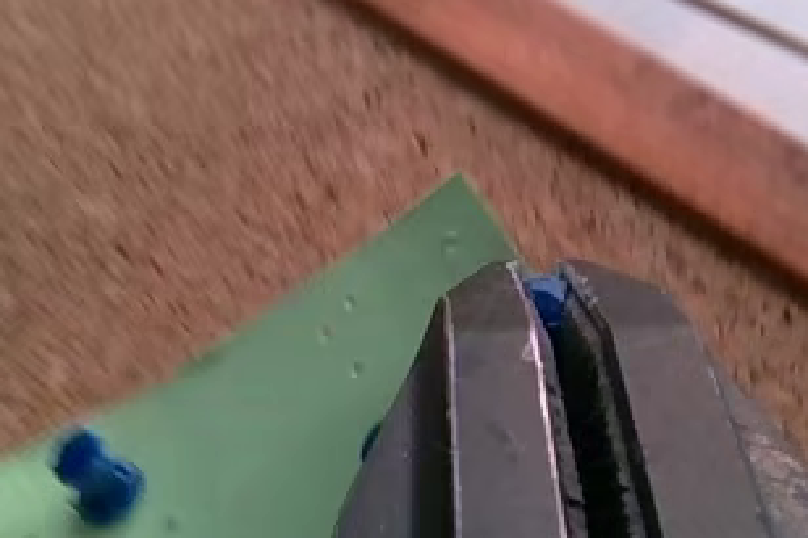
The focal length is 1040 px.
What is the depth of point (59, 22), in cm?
15.7
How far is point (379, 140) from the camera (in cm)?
14.1
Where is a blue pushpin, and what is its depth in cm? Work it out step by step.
Position in the image: (108, 486)
Edge pixels: (61, 446), (128, 512)
Span in pixels = √((128 - 61)² + (512 - 446)²) = 94 px
Real span ≈ 1.1 cm
Depth = focal length · real span / span in pixels = 1040 · 1.1 / 94 = 12.2 cm
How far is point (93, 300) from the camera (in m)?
0.130
